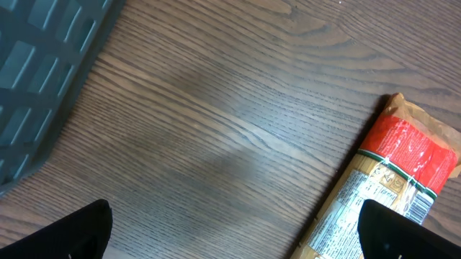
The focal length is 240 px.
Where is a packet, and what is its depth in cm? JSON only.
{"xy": [405, 161], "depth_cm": 20.4}
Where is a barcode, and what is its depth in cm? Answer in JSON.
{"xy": [416, 212], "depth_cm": 20.6}
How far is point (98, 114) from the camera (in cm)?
21.5
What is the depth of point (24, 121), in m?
0.144
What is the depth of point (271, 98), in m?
0.227
